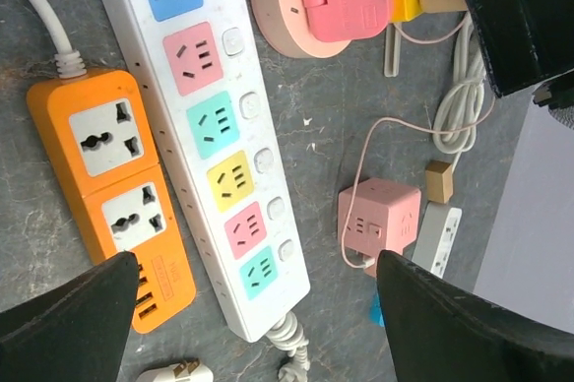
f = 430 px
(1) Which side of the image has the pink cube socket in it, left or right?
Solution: Right
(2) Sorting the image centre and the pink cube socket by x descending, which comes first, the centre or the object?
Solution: The object
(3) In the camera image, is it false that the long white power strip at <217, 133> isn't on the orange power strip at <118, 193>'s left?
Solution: No
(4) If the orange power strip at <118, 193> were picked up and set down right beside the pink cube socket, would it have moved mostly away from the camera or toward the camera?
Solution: Away from the camera
